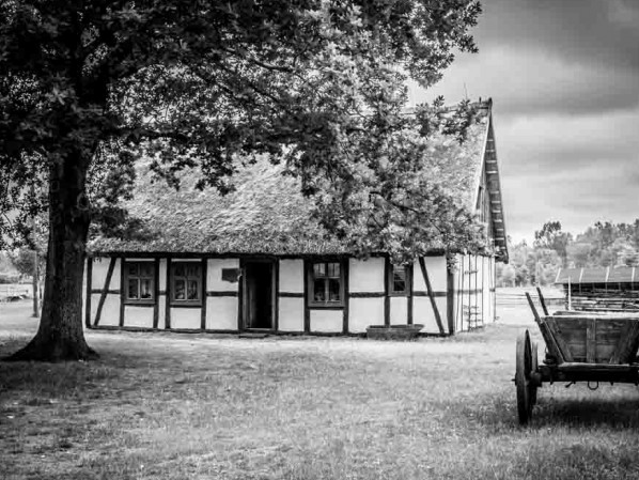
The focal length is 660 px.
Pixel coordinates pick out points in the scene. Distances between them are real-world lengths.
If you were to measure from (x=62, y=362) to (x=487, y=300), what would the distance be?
63.4 feet

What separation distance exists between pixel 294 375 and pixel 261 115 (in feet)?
16.7

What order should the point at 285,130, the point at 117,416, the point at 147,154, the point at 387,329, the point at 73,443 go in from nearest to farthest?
the point at 73,443
the point at 117,416
the point at 285,130
the point at 147,154
the point at 387,329

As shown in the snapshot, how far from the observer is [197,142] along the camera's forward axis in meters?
12.4

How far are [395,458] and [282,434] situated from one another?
1.68 meters

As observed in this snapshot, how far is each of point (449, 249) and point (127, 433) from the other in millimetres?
9929

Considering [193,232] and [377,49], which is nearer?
[377,49]

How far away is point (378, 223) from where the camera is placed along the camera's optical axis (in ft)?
49.8

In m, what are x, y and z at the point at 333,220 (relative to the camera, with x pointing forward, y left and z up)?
(15.16, -0.33, 0.44)

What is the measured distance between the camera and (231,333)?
2356 cm

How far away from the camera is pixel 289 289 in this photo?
23231 mm

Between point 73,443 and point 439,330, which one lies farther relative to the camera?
point 439,330

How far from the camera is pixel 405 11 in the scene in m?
10.9

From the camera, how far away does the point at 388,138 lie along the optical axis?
13.7 meters

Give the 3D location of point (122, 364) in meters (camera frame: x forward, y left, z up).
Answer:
(14.47, 4.29, -2.70)

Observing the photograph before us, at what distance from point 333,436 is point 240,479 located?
175 cm

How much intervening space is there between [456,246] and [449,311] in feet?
22.7

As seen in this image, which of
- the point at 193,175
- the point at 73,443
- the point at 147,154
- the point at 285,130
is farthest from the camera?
the point at 193,175

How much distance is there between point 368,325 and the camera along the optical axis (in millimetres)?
22276

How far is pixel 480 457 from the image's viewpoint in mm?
6333

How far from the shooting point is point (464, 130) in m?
12.3

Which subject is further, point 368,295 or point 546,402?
point 368,295

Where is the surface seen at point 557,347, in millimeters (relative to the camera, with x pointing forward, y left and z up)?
(8110, -2961, -1344)
